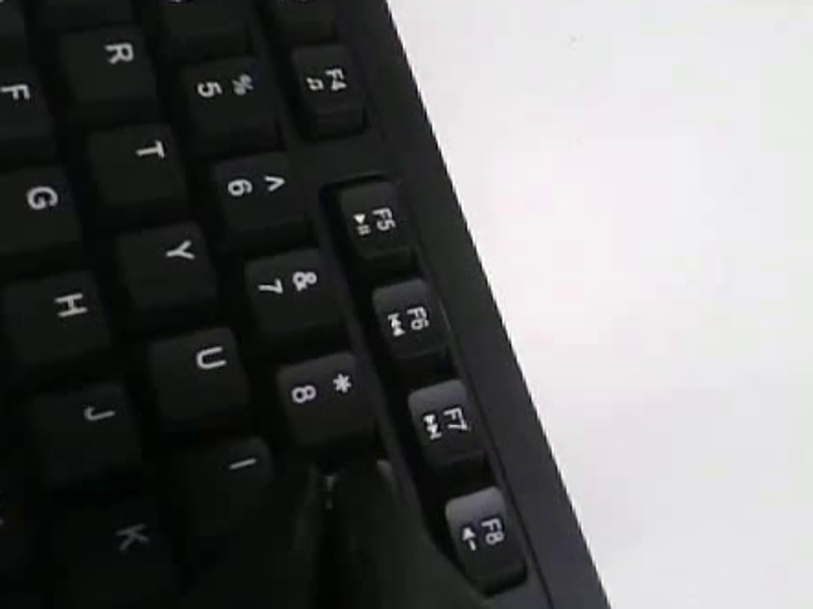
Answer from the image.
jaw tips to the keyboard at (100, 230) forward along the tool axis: 5 centimetres
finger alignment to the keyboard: Left 4 centimetres; up 4 centimetres
